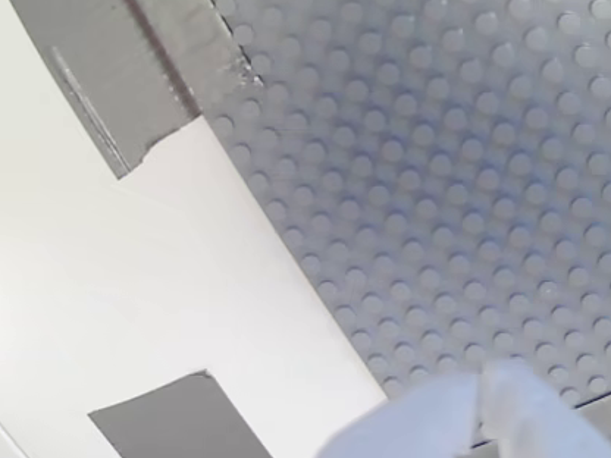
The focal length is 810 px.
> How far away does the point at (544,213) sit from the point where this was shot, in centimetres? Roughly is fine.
About 18 cm.
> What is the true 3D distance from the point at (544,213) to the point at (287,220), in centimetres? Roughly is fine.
About 6 cm.
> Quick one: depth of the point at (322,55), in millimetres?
About 177 mm.
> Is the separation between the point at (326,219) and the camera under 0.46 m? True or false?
True.
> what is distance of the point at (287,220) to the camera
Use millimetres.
About 197 mm.
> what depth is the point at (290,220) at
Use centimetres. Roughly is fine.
About 20 cm.
